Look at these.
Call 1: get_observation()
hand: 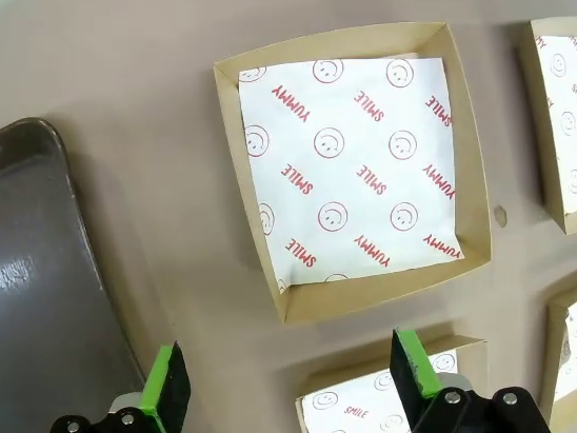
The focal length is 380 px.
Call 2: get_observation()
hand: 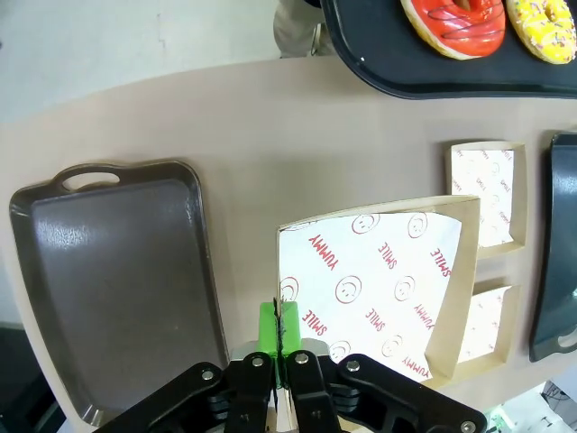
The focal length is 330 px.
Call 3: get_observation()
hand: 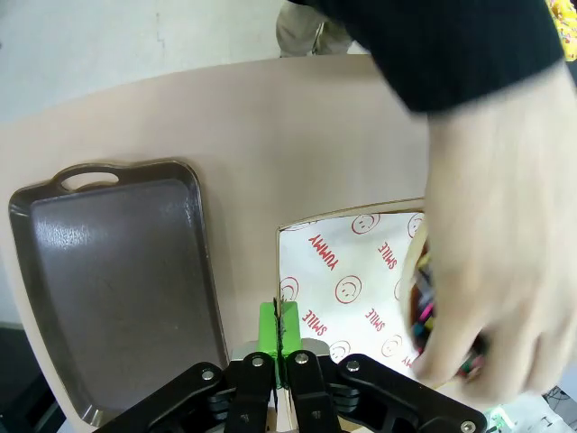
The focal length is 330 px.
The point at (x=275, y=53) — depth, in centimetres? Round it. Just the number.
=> 112
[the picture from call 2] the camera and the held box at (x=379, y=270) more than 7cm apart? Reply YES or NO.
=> YES
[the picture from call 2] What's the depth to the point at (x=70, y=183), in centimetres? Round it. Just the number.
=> 35
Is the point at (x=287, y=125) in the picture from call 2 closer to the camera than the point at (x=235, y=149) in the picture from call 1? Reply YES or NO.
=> NO
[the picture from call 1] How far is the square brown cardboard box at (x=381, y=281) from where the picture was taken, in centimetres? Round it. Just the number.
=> 23
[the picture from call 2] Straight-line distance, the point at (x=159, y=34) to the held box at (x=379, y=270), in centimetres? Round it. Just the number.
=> 133
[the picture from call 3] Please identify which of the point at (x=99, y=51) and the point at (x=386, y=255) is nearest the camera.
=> point at (x=386, y=255)
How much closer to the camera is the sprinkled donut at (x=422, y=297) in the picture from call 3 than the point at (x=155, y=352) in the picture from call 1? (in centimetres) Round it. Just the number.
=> 6
